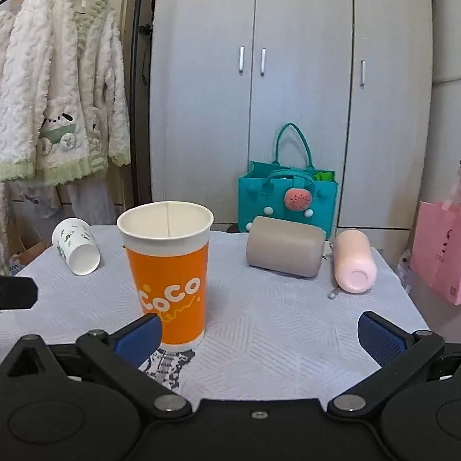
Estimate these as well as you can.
Input: To move the pink cup at pixel (x=354, y=260) closer to the middle of the picture, which way would it have to go, right or left?
A. left
B. right
Output: A. left
Input: Seen through the front of a slide of this image, which side holds the pink cup at pixel (x=354, y=260), left or right?
A. right
B. left
Output: A. right
